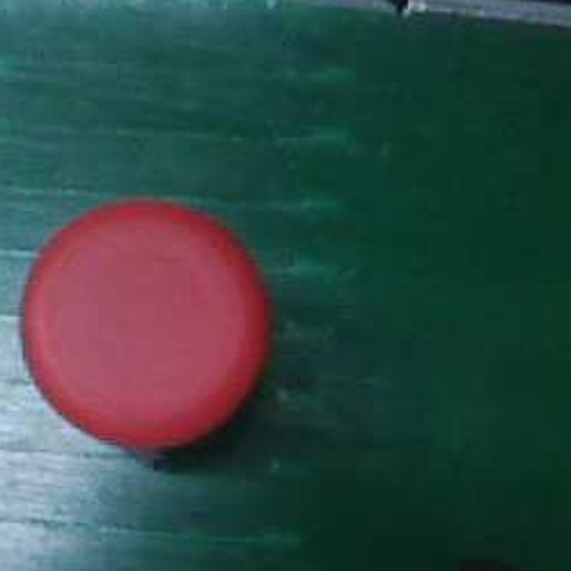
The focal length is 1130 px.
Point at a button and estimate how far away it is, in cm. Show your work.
Location: (143, 294)
Edge pixels: (21, 324), (269, 324)
Size in the image = 269 - 21 = 248 px
Actual size ≈ 3.8 cm
Distance from the camera = focal length * actual size / size in the image = 1130 * 3.8 / 248 = 17.3 cm
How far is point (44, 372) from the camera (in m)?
0.173
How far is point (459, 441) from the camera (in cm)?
23.6
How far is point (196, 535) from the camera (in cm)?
23.6
